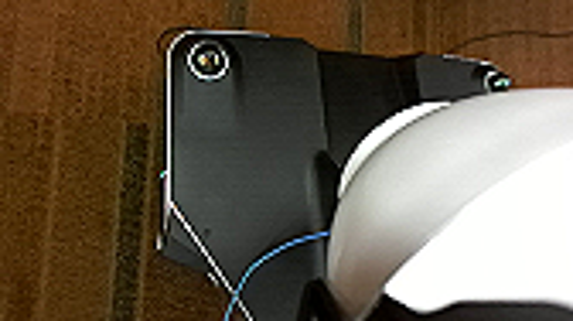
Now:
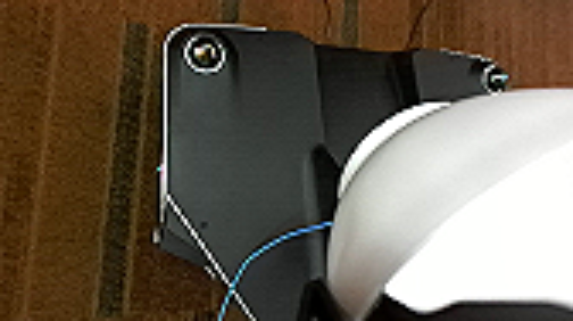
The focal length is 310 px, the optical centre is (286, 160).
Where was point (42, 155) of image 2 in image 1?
[43, 272]
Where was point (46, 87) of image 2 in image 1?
[46, 201]
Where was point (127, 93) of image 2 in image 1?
[129, 200]
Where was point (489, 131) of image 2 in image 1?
on the gripper
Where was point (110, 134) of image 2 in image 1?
[112, 244]
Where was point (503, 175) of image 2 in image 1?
on the gripper
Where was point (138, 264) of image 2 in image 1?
out of view
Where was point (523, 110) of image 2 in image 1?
on the gripper
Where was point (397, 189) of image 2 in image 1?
on the gripper
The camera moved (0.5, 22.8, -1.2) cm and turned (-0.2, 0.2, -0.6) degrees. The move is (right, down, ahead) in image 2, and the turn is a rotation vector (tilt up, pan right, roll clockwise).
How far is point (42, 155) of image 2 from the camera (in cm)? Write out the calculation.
Match in image 1: (43, 272)
Lens distortion: small
Without the rotation = (43, 272) rotated by (0.2, -0.2, 0.6) degrees = (40, 269)
Disparity in y = 269 - 155 = 114 px
Pixels from centre = 269 - 160 = 109 px
Depth = (focal length × move down - pixels from centre × move ahead) / disparity = (310 × 22.8 - 109 × (-1.2)) / 114 = (7068 - (-130.8)) / 114 = 7198.8 / 114 = 63.1 cm
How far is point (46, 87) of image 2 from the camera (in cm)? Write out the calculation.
Match in image 1: (46, 201)
Lens distortion: small
Without the rotation = (46, 201) rotated by (0.2, -0.2, 0.6) degrees = (44, 197)
Disparity in y = 197 - 87 = 110 px
Pixels from centre = 197 - 160 = 37 px
Depth = (focal length × move down - pixels from centre × move ahead) / disparity = (310 × 22.8 - 37 × (-1.2)) / 110 = (7068 - (-44.4)) / 110 = 7112.4 / 110 = 64.7 cm
